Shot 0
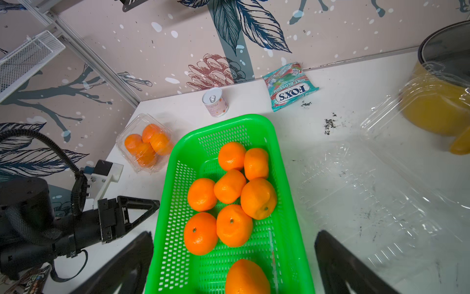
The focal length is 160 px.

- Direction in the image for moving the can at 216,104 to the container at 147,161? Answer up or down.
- Down.
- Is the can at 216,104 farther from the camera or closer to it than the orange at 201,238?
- Farther.
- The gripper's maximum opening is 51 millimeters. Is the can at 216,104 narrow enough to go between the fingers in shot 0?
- Nope.
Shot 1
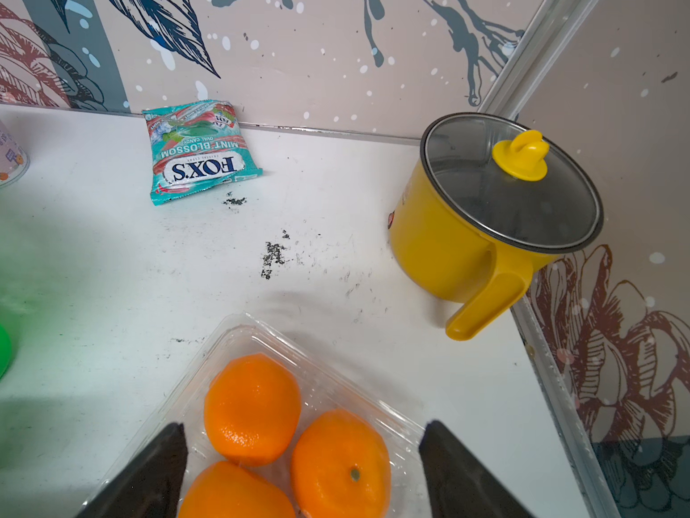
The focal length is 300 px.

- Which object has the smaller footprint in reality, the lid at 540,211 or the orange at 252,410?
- The orange.
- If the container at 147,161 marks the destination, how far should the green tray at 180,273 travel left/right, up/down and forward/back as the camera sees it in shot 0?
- Left: 171 millimeters; up: 173 millimeters; forward: 212 millimeters.
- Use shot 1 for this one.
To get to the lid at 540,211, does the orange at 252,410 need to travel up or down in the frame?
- Up.
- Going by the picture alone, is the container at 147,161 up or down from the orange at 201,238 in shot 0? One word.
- Up.
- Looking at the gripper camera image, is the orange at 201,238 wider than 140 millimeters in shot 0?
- Nope.
